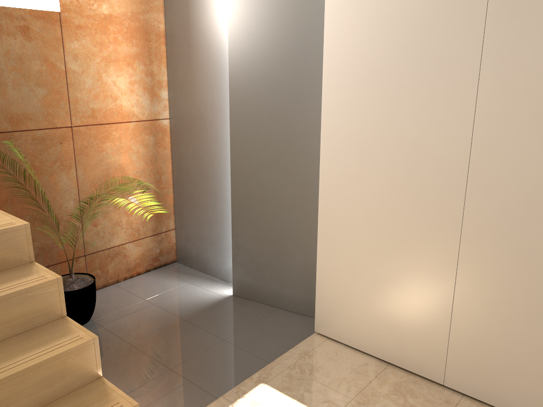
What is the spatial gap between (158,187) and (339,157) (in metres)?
1.79

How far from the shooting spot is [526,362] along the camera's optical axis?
83.7 inches

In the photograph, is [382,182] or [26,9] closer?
[382,182]

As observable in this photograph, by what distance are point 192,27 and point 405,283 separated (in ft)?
7.52

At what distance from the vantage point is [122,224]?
11.8 ft

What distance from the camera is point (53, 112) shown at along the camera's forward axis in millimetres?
3071

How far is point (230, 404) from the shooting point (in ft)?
7.50

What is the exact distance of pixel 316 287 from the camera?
2837mm

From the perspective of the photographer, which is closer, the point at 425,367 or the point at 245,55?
the point at 425,367

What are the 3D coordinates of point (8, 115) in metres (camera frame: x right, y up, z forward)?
(-1.58, 0.53, 2.87)

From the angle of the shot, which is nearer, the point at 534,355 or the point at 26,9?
the point at 534,355

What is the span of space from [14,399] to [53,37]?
7.32 feet

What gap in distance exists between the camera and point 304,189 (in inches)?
117

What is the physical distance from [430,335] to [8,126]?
2.68m

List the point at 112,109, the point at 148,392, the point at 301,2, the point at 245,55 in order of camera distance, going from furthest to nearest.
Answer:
the point at 112,109 → the point at 245,55 → the point at 301,2 → the point at 148,392

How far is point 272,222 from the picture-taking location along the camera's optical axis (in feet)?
10.4

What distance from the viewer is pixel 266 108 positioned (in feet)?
9.80

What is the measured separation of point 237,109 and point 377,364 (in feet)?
5.78

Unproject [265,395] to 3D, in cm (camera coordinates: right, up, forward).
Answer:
(-3, -95, 235)

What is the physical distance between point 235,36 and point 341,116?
965 millimetres

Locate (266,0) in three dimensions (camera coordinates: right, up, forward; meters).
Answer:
(-0.03, 1.20, 2.82)

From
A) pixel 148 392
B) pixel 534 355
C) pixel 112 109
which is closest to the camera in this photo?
pixel 534 355

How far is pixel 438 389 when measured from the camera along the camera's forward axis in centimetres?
240
